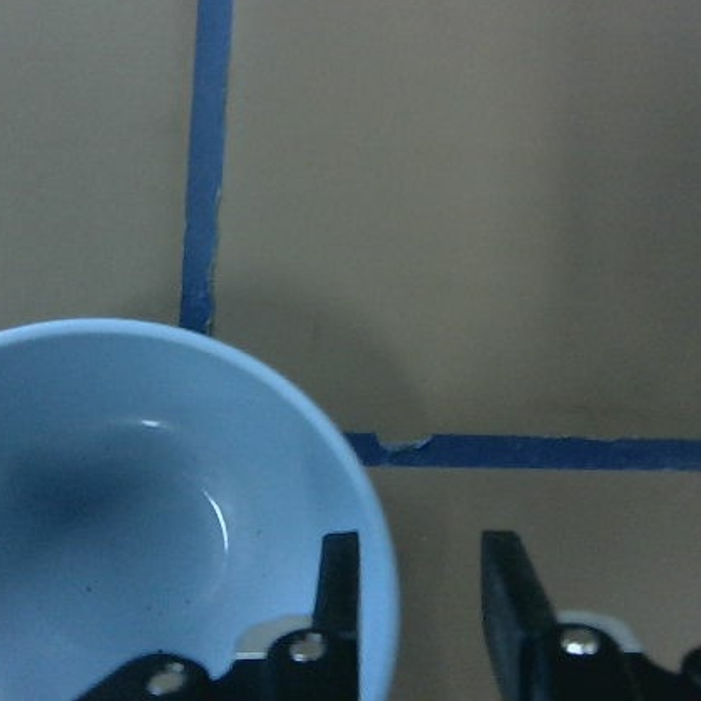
Which way is the blue bowl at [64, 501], left or right of the gripper jaws? Reply in plain English.
Answer: Confirmed: left.
Is the gripper going to be short of the blue bowl even after moving 2 inches in the direction it points?
Answer: Yes
